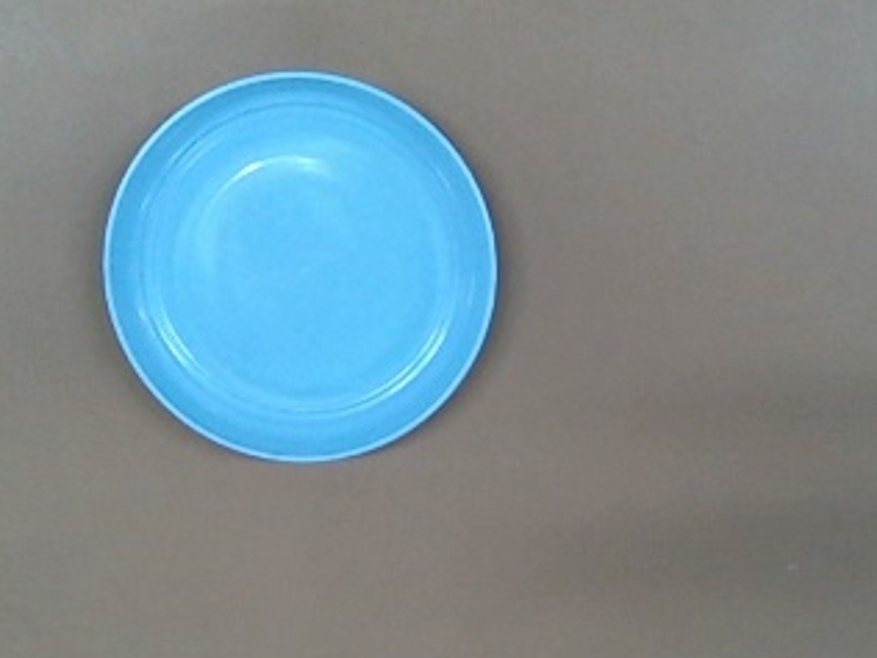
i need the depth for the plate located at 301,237 ~56.2 centimeters.
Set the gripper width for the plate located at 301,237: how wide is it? ~20.1 centimeters.
